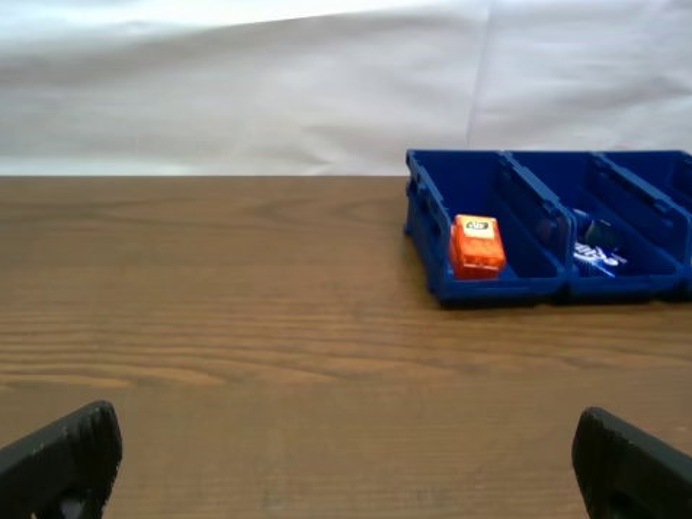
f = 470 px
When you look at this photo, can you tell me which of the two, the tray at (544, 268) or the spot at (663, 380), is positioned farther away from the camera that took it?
the tray at (544, 268)

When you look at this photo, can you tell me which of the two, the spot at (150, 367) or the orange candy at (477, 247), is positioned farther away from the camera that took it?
the orange candy at (477, 247)

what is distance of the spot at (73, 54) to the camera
~50.7cm

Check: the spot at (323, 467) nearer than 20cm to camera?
nope

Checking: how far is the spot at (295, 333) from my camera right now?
~35.7cm

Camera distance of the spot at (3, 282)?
~39.5cm

